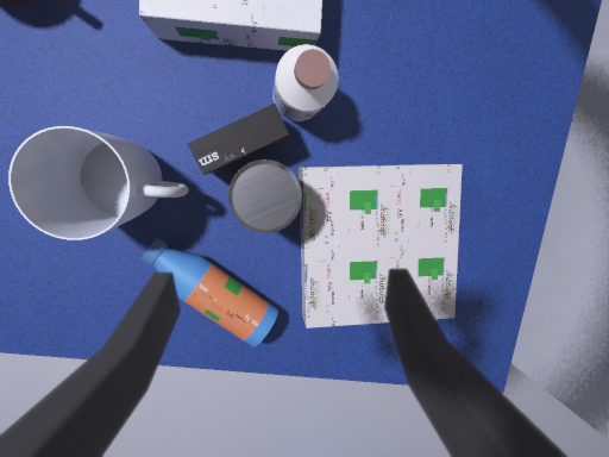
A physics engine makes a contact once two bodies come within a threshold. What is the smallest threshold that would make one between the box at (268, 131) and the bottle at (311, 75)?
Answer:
0.6 centimetres
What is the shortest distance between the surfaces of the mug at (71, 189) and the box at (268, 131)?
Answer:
2.2 centimetres
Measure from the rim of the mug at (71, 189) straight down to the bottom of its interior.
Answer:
11.7 centimetres
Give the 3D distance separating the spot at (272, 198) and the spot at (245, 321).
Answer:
16.3 centimetres
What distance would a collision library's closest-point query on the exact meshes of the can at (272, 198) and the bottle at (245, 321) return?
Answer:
7.2 centimetres
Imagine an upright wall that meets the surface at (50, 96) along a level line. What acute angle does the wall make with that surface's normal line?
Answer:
0°
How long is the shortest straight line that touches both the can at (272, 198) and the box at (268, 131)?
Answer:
0.9 centimetres
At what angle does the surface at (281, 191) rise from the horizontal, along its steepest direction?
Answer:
0°
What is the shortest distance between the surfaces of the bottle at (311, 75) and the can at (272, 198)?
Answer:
5.4 centimetres
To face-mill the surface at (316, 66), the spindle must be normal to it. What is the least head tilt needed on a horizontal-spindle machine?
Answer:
90°
